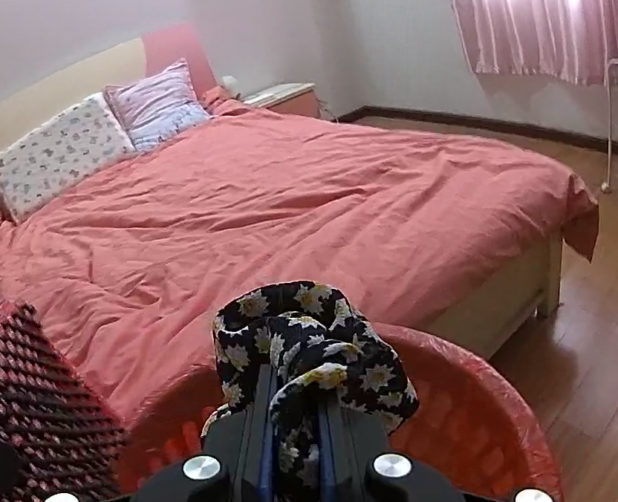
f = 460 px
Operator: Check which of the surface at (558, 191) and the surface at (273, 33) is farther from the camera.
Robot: the surface at (273, 33)
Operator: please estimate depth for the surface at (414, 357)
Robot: approximately 0.28 m
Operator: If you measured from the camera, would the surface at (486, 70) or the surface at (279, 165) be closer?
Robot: the surface at (279, 165)
